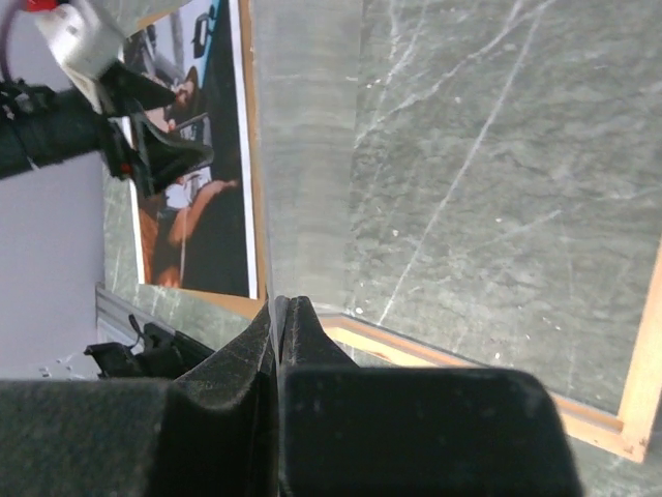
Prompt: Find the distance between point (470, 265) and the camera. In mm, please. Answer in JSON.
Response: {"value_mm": 399}

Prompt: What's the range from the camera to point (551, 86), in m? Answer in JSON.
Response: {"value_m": 0.344}

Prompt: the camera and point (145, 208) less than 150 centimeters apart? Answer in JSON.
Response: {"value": true}

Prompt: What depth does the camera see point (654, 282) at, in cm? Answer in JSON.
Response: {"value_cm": 31.7}

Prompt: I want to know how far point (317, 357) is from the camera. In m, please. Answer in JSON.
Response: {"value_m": 0.089}

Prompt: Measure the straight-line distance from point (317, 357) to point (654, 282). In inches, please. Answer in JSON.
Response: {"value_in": 12.6}

